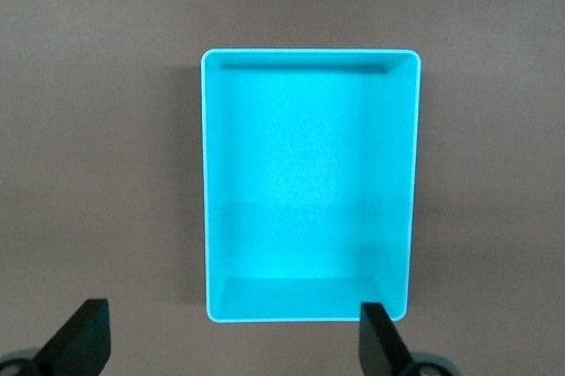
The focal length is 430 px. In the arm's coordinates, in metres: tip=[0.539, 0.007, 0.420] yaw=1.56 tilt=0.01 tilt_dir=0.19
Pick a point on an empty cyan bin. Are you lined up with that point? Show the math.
Empty cyan bin: pixel (308, 176)
Spot straight below the gripper: (254, 161)
Offset right in the image ≈ 0.072 m
Offset up in the image ≈ -0.022 m
Image right, in the arm's axes = (cos(yaw), sin(yaw)) = (cos(1.56), sin(1.56)) = (0.011, 1.000)
Image up, in the arm's axes = (-sin(yaw), cos(yaw)) = (-1.000, 0.011)
Move = offset right × image right + offset up × image up = 0.072 × (0.011, 1.000) + (-0.022) × (-1.000, 0.011) = (0.023, 0.072) m
Goal = tip + move = (0.539, 0.007) + (0.023, 0.072) = (0.562, 0.079) m
Length of the move = √(0.023² + 0.072²) = 0.076 m
Lined up (within 0.02 m)? 0.076 ≥ 0.02, so no
